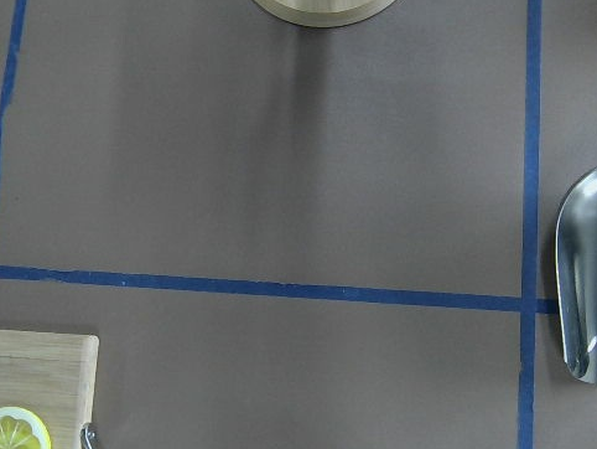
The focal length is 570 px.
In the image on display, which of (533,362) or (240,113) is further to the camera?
(240,113)

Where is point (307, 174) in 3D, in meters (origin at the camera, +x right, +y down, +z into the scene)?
(0.007, -0.037, 0.425)

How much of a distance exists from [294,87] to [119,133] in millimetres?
139

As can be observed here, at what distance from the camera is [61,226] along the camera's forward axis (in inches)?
17.05

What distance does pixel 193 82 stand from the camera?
0.446 metres

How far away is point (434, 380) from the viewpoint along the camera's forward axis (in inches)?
15.45

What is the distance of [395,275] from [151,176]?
196mm

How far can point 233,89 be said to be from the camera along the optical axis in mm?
442

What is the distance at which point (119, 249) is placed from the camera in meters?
0.426

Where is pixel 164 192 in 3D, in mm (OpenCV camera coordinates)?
(-101, -24, 432)

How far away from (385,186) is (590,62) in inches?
6.81

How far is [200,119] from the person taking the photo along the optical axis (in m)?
0.440

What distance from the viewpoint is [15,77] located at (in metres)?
0.458

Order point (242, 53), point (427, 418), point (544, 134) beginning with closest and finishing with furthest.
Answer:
point (427, 418) → point (544, 134) → point (242, 53)

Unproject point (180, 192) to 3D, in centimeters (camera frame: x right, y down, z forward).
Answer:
(-8.9, -2.4, 43.1)

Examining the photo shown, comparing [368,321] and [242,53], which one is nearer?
[368,321]

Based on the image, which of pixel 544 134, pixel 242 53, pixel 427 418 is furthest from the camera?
pixel 242 53

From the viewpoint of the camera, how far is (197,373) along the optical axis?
0.405 meters

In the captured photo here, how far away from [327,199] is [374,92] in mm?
88

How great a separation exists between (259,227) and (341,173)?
0.072 metres

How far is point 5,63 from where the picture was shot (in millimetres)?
461

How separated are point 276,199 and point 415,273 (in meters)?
0.114

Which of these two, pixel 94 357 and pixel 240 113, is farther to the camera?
pixel 240 113
